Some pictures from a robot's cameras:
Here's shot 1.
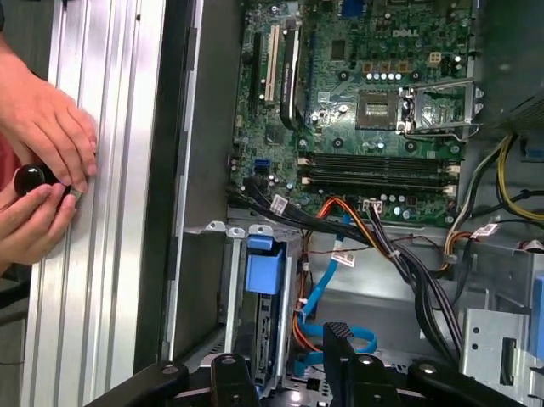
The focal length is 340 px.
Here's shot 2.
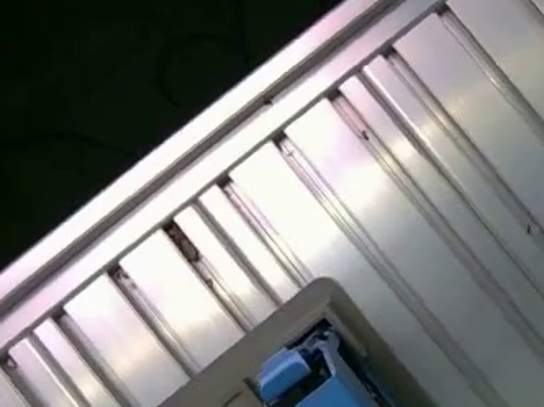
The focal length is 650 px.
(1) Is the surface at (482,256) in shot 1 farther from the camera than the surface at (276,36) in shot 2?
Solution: no
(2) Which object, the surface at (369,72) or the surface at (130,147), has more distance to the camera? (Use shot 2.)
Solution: surface at (130,147)
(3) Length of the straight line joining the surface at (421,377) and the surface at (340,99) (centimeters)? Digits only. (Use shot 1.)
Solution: 32.1
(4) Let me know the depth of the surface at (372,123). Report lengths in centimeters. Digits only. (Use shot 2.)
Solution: 37.2
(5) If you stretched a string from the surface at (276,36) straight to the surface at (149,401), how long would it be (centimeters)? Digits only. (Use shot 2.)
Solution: 99.0
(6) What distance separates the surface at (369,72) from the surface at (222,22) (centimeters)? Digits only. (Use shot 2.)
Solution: 94.8
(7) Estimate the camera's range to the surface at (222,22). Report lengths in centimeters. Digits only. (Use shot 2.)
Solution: 127.4
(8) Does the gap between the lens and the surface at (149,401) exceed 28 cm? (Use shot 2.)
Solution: yes
